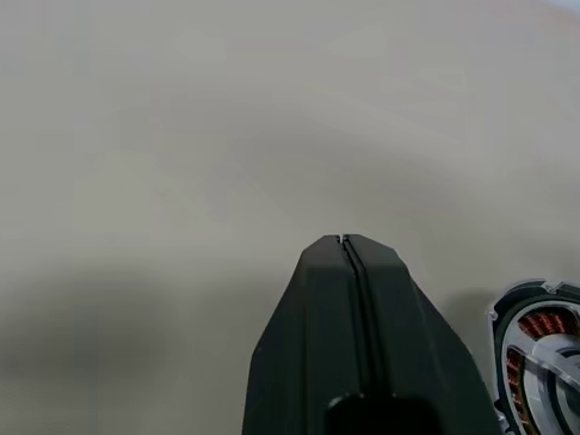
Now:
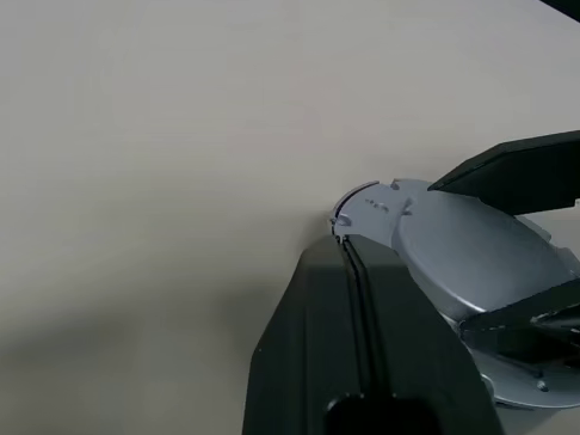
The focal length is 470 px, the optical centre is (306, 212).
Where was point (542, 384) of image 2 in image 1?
out of view
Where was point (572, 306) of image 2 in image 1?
out of view
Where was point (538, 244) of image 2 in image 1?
out of view
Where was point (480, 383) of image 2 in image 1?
on the gripper
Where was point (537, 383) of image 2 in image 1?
out of view
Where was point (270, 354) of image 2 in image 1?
on the gripper
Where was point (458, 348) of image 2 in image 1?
on the gripper
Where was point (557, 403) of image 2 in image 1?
out of view
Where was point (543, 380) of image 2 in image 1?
out of view
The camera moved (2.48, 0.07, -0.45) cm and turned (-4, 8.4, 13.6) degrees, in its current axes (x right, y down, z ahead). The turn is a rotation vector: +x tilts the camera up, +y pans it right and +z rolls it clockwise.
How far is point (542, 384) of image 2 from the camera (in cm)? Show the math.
Match in image 1: out of view, so can't triangulate
Depth ≈ 11.8 cm
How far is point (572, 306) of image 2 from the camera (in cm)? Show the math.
Match in image 1: out of view, so can't triangulate
Depth ≈ 10.1 cm
